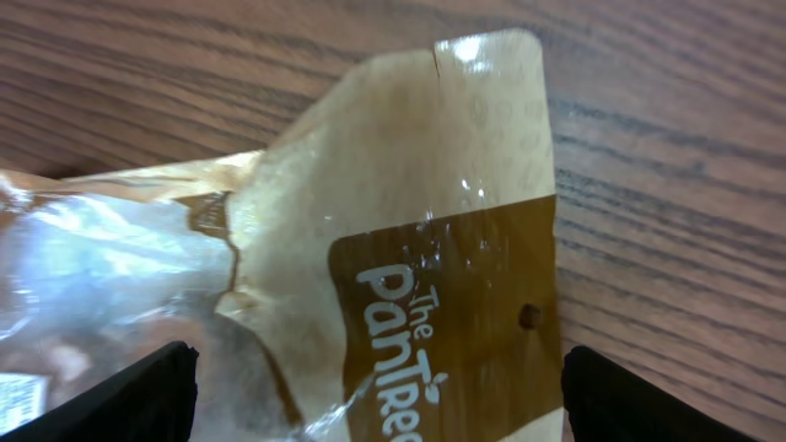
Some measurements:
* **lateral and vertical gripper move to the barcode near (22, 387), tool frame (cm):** 12.7 left and 3.9 down
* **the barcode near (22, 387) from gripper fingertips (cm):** 13.5
